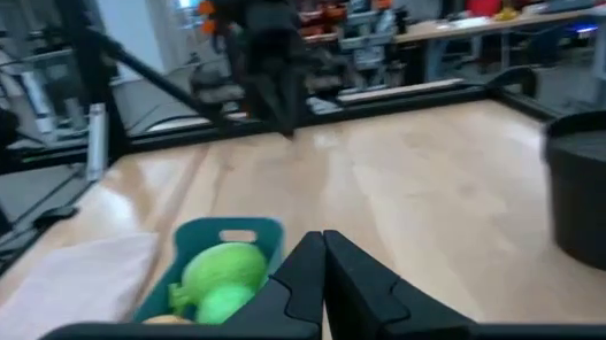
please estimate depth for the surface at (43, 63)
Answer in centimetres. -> Approximately 305.4 centimetres.
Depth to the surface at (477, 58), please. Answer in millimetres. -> Approximately 3566 millimetres.
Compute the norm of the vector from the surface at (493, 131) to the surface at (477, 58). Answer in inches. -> Approximately 134.2 inches.
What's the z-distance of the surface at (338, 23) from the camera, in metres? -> Approximately 2.189 metres.
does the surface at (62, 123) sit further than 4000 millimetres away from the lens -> No.
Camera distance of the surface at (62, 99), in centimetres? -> Approximately 303.0 centimetres.
